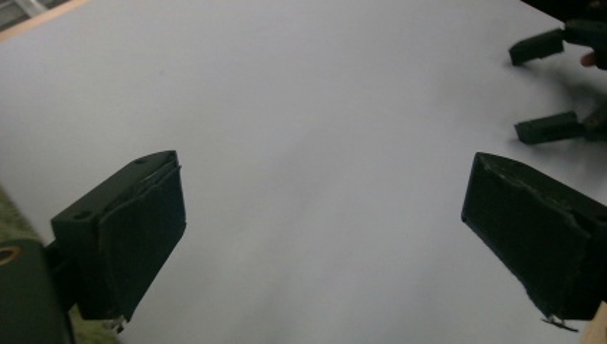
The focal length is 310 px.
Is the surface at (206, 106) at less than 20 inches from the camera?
Yes.
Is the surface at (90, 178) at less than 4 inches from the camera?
No.
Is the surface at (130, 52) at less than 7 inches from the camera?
No.
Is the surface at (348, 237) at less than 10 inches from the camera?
Yes.
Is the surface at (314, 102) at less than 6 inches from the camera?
No.
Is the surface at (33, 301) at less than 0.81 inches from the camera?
No.
